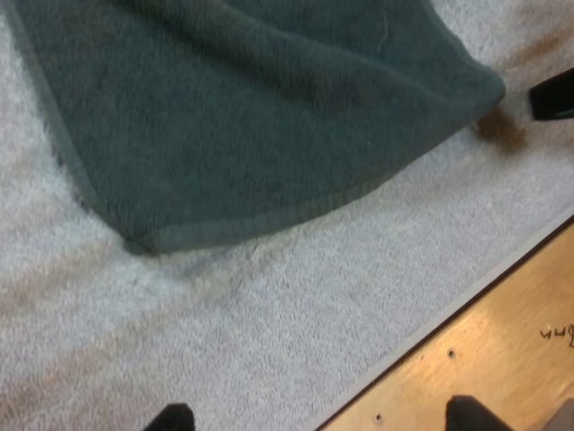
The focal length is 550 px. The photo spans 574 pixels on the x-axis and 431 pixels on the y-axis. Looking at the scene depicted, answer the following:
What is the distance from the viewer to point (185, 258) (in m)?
0.311

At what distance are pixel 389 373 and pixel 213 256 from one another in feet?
0.428

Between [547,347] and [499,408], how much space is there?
60mm

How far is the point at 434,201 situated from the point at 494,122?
91 mm

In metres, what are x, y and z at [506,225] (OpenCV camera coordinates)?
(0.153, 0.000, 0.407)

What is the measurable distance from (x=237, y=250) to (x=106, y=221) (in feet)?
0.244

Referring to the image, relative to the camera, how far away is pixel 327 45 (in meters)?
0.367

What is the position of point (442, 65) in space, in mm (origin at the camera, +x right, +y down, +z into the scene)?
(105, -117, 402)

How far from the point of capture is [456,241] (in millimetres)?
385

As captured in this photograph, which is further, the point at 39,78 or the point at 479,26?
the point at 479,26

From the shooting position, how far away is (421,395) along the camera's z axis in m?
0.343

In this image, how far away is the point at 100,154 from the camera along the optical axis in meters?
0.304

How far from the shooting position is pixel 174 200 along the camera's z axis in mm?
314

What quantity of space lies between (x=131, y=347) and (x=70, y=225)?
0.073m

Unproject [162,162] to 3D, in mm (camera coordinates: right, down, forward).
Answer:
(-78, -36, 316)

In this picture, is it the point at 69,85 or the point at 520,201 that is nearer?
the point at 69,85

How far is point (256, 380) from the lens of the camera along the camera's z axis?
0.311m

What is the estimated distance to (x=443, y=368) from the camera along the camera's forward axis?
0.354 metres

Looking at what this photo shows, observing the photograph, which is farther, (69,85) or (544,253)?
(544,253)

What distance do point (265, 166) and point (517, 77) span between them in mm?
236

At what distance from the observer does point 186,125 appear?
1.064 feet
